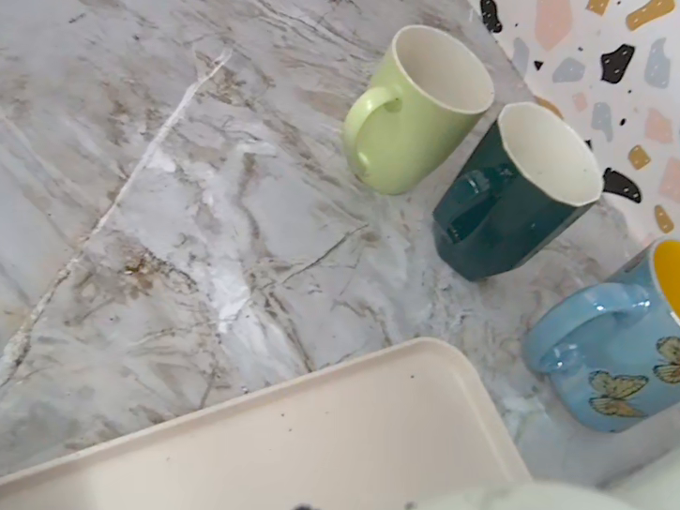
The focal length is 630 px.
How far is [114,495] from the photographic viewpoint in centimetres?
31.0

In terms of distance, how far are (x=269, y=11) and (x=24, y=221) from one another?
0.961 ft

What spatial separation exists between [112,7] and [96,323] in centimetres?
25.1

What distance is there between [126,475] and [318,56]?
36.1cm

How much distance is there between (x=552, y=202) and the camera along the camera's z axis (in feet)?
1.291

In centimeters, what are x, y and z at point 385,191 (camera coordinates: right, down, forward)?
(3.6, -4.8, 48.9)

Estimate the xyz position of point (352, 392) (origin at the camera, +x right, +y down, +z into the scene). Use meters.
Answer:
(0.008, 0.074, 0.389)

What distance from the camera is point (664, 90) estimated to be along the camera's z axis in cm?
58.8

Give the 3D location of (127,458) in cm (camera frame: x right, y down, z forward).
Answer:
(-10.1, 8.9, 32.0)

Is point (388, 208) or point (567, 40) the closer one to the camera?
point (388, 208)

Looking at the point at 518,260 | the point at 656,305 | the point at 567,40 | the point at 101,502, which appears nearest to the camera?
the point at 101,502

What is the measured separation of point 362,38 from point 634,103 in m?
0.280

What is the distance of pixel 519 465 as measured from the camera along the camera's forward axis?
1.314 ft

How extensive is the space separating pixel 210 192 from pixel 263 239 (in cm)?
4.6

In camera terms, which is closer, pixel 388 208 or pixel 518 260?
pixel 518 260

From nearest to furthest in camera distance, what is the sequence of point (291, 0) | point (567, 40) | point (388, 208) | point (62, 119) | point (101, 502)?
point (101, 502)
point (62, 119)
point (388, 208)
point (291, 0)
point (567, 40)

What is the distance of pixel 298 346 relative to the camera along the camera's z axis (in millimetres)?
394

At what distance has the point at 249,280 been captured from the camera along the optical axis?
1.319ft

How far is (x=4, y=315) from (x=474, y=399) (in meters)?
0.278

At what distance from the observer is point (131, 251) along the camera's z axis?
1.241 feet

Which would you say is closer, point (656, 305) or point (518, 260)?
point (656, 305)

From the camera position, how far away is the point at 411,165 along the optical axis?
45.5 centimetres

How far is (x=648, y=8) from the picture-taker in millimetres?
586
